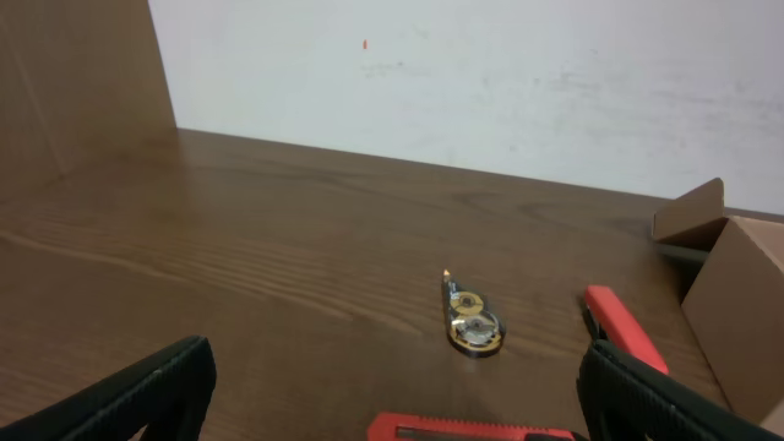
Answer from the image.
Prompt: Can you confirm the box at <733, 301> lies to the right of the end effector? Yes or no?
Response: yes

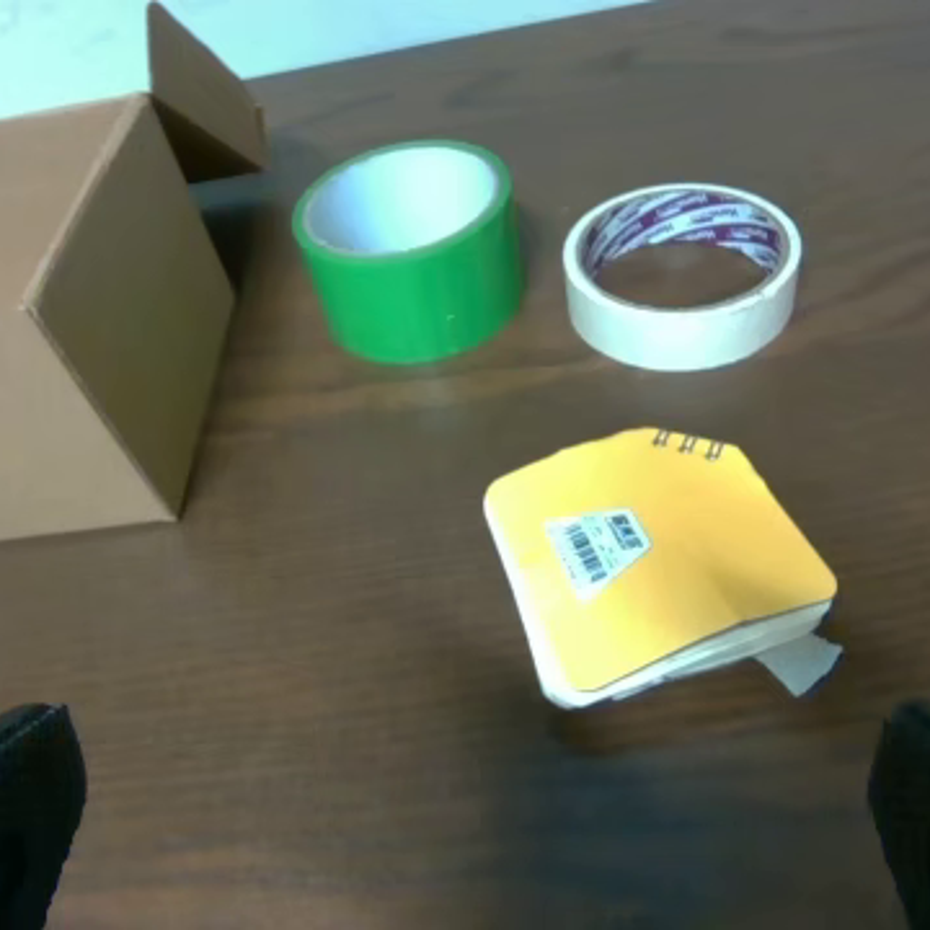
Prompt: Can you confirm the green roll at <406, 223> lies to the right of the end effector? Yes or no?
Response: no

